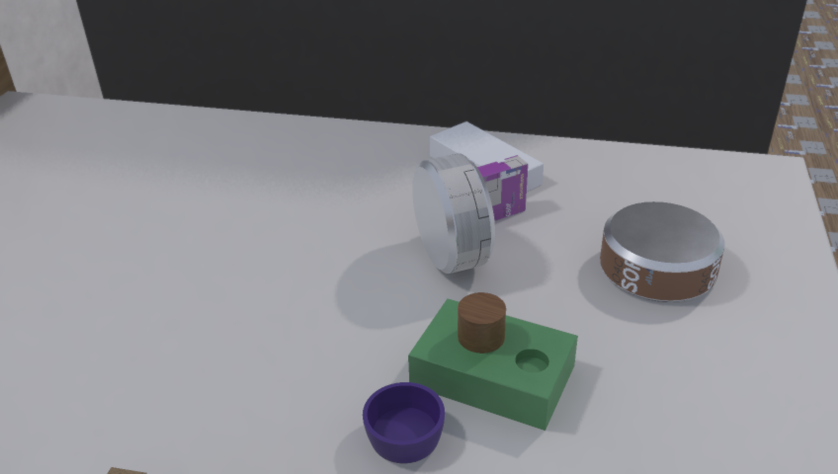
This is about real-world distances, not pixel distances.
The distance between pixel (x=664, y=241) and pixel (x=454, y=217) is 15.3 cm.
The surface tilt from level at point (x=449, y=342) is 0 degrees.
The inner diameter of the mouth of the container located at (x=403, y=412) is 4.3 cm.
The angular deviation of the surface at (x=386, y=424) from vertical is 90 degrees.
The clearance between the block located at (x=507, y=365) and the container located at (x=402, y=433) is 1.4 cm.
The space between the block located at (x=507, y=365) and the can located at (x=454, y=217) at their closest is 3.6 cm.
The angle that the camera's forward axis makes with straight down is 54 degrees.
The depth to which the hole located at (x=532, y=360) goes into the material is 0.7 cm.
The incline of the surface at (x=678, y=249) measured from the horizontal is 0 degrees.
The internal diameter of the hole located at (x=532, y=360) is 2.1 cm.
